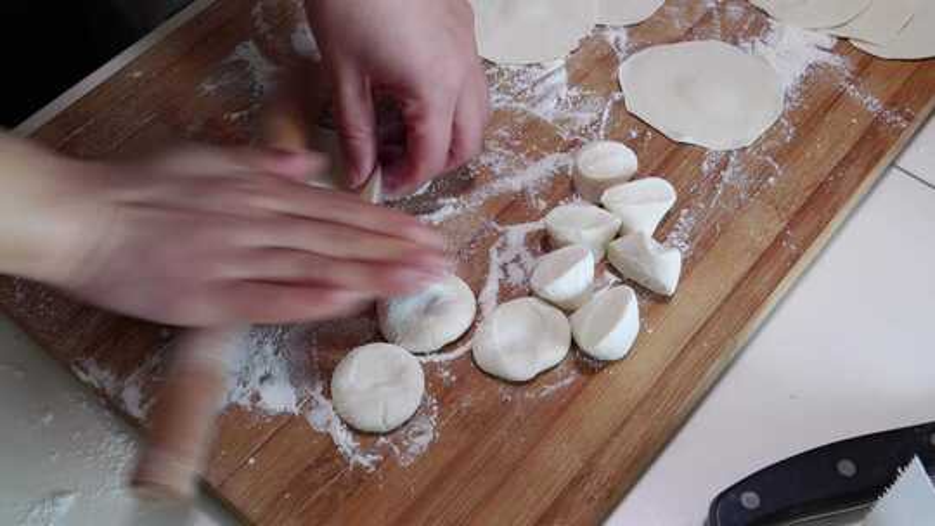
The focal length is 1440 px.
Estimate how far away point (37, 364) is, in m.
0.694
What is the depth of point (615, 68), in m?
0.786
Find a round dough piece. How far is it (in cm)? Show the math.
Location: (703, 92)
Edges: (620, 78), (781, 108)
Apparent span = sqrt((781 - 620)^2 + (108 - 78)^2) = 164 px
True span ≈ 8.8 cm
Distance from the camera = focal length * true span / apparent span = 1440 * 8.8 / 164 = 77.3 cm
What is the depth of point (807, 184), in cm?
73.1
